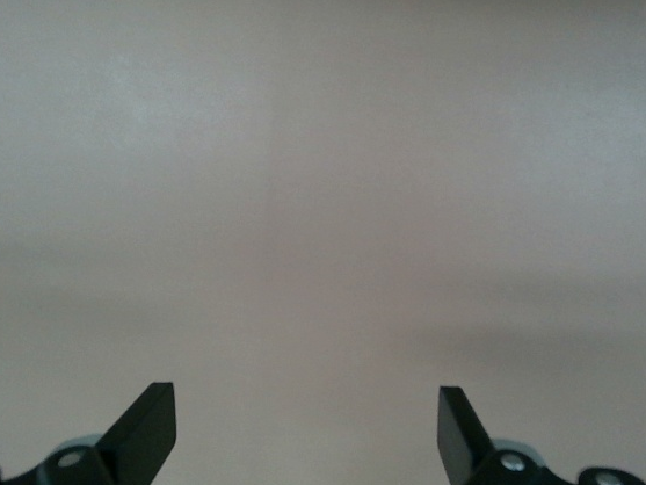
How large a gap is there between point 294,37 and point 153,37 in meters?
0.172

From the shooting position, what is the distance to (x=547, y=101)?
532 millimetres

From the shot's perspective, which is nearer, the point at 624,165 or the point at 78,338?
the point at 624,165

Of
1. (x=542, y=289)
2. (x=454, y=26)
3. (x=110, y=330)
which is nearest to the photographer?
(x=454, y=26)

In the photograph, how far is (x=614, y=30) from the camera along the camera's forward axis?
0.516m

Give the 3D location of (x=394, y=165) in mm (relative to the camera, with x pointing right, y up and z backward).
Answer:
(90, 96, -555)

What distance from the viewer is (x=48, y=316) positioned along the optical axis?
612 millimetres

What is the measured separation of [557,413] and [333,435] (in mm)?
304

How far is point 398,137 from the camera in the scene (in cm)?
54.9

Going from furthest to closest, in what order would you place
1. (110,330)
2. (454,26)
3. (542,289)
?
(110,330), (542,289), (454,26)

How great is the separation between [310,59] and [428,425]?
501 mm

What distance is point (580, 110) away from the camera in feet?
1.745

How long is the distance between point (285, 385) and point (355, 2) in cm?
49.5

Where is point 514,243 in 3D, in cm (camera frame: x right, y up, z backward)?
(24.4, -0.1, -56.2)

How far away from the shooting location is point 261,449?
2.059ft

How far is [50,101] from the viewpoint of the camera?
566 millimetres

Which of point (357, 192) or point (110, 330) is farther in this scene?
point (110, 330)

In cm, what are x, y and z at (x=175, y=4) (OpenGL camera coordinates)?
(-17.8, 28.8, -53.9)

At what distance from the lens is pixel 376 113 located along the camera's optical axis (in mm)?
546

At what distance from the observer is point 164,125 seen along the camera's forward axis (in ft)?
1.846

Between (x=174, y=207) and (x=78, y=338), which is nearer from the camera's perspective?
(x=174, y=207)

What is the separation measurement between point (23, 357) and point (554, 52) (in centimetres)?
79.4

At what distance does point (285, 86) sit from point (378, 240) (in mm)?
223
